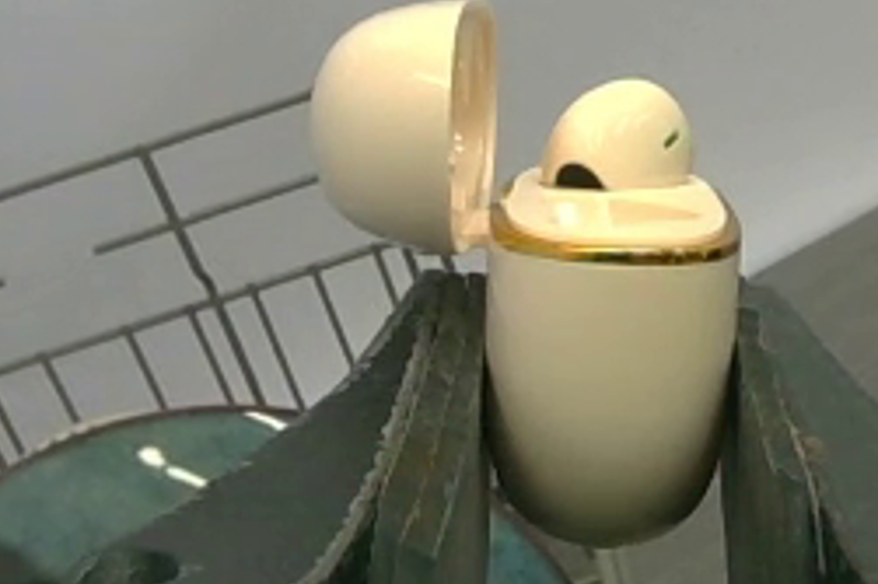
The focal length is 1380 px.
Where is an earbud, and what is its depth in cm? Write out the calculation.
Location: (624, 134)
Edges: (554, 136), (687, 136)
Apparent size = 687 - 554 = 133 px
Real size: about 1.2 cm
Distance from the camera = focal length * real size / apparent size = 1380 * 1.2 / 133 = 12.5 cm
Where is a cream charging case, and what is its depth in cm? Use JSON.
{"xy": [610, 281], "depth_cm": 11.1}
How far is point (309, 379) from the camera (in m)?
0.77
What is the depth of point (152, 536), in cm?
7.9
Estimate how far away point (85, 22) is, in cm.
68.8
